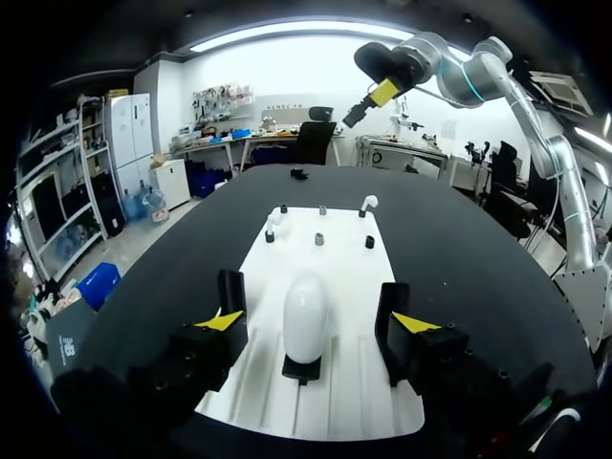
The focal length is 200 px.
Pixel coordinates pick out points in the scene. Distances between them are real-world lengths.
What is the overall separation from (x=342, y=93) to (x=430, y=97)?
4.431 ft

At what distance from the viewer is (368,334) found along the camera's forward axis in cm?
14.1

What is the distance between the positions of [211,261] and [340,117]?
9.860 ft

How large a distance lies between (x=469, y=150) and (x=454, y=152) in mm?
257

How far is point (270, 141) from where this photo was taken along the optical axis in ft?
7.96

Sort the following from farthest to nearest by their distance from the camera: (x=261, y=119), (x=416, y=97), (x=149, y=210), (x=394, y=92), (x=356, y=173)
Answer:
1. (x=261, y=119)
2. (x=416, y=97)
3. (x=149, y=210)
4. (x=356, y=173)
5. (x=394, y=92)

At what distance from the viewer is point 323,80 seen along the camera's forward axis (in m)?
2.27

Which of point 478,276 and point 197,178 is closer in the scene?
point 478,276

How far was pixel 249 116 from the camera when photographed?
258.0 centimetres

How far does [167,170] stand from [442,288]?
2.81 metres

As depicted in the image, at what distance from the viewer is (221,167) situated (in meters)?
2.75

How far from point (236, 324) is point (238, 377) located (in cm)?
5.3

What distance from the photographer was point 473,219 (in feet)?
1.16

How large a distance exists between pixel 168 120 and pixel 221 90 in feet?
3.38

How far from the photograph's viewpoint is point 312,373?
0.306 feet

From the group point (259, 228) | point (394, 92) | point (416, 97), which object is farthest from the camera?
point (416, 97)

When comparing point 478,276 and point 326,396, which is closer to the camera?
point 326,396

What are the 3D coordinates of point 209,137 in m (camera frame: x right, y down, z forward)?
(-1.648, -1.550, 2.400)

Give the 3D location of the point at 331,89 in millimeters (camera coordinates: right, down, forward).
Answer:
(162, -2210, 2337)

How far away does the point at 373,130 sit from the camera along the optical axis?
8.459 feet

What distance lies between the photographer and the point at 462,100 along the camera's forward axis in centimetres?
26.8

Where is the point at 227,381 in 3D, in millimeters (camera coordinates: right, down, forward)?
(-63, 95, 101)

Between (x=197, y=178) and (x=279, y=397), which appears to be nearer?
(x=279, y=397)
